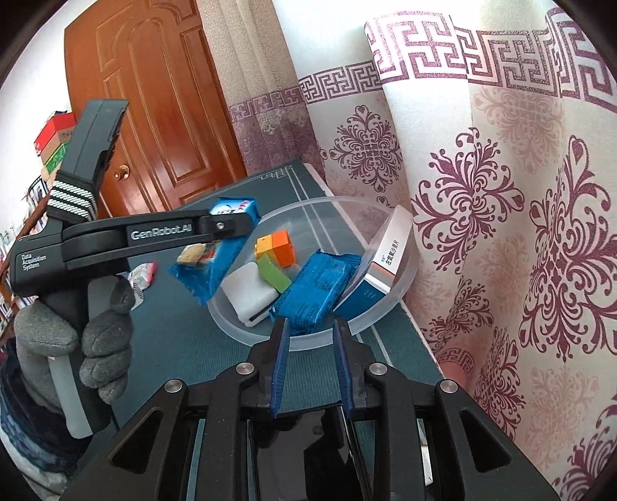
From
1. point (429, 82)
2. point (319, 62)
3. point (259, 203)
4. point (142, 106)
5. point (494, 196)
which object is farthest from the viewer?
point (142, 106)

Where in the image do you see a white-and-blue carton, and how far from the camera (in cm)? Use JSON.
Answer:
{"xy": [388, 256], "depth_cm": 16.7}

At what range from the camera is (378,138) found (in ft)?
1.03

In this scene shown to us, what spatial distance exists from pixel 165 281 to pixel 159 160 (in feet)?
2.59

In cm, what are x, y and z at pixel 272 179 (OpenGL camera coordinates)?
(-9.1, 19.8, -54.8)

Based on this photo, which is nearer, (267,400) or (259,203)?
(267,400)

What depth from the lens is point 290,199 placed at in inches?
17.01

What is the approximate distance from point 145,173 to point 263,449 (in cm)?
111.7

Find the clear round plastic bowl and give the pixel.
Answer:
[401, 287]

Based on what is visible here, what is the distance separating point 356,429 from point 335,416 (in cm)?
1.9

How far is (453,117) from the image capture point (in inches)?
4.13

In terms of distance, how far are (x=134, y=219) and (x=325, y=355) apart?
0.550ft

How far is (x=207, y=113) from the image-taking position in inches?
30.16

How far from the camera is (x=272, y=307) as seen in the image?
20.6 cm

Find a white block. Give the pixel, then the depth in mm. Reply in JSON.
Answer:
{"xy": [247, 295], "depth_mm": 218}

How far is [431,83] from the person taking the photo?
9.6 centimetres

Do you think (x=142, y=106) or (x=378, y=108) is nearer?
(x=378, y=108)

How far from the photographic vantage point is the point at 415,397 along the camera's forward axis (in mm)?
66

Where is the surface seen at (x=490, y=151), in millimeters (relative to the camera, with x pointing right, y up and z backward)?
(147, 89, -135)

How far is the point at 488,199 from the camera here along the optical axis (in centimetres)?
16.1
